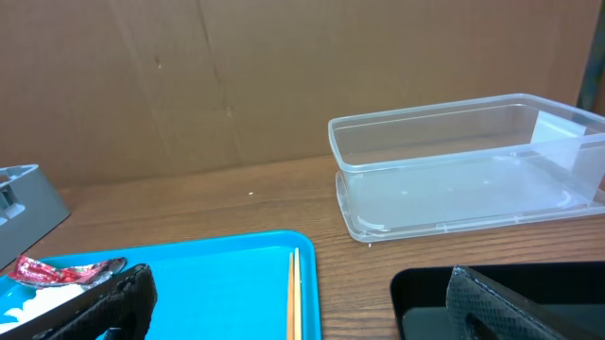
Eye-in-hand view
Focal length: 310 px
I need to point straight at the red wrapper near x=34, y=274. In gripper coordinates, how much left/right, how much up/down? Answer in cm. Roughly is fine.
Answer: left: 32 and down: 20
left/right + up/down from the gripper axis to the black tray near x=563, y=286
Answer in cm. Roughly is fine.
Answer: right: 22 and down: 13
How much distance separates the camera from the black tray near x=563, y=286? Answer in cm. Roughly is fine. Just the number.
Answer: 26
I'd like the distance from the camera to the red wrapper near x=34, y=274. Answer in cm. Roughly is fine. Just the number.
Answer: 37
